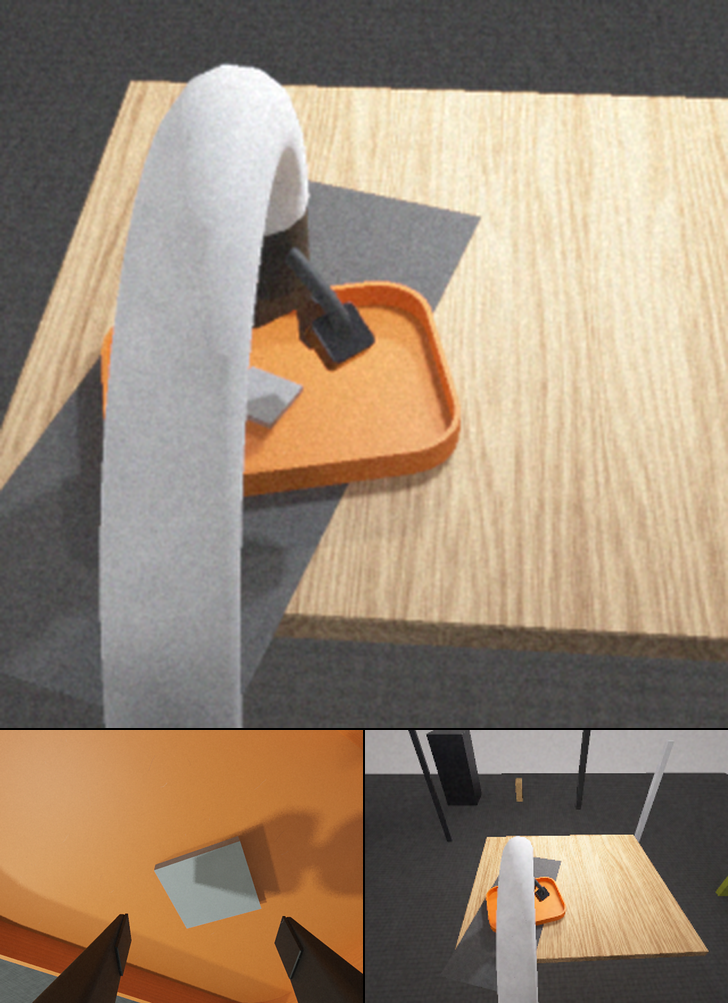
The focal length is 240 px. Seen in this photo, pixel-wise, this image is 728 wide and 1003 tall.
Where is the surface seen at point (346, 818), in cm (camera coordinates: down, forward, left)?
(-2.6, 12.6, -8.7)

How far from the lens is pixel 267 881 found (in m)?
0.15

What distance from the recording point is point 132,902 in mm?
163

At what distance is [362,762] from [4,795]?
0.18 m

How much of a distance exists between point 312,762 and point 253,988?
0.19m

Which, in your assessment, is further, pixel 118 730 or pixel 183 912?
pixel 183 912

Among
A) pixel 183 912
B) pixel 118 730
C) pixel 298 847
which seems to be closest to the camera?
pixel 118 730

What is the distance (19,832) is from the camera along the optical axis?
13.7 cm

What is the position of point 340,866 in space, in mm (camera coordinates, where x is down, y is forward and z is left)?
(0, 142, -95)

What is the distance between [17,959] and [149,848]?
12.2cm

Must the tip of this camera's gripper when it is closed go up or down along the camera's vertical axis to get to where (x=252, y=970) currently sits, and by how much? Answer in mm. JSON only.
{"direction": "down", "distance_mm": 60}

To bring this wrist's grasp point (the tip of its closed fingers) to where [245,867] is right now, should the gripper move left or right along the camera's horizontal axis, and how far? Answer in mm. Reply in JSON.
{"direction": "right", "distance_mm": 27}

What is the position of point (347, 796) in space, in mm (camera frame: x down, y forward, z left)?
(-35, 120, -84)

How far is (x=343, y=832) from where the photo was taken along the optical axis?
13.0 cm

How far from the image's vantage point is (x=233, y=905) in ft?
0.50

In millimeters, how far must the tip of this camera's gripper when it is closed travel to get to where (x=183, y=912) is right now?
53

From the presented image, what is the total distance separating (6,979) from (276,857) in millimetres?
260

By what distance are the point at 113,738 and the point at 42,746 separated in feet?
0.11

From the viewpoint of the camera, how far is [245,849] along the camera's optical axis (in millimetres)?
138

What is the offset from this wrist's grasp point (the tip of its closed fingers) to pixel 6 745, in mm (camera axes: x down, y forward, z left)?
(-84, 8, 93)

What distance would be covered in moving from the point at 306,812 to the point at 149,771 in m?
0.08

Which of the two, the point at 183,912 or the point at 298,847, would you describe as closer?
the point at 298,847

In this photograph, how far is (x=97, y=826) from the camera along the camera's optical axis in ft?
0.44

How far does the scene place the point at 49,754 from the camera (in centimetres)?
11.4

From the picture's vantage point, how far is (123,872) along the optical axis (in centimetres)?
15.0

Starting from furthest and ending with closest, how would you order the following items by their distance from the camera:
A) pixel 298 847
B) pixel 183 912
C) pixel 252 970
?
1. pixel 252 970
2. pixel 183 912
3. pixel 298 847
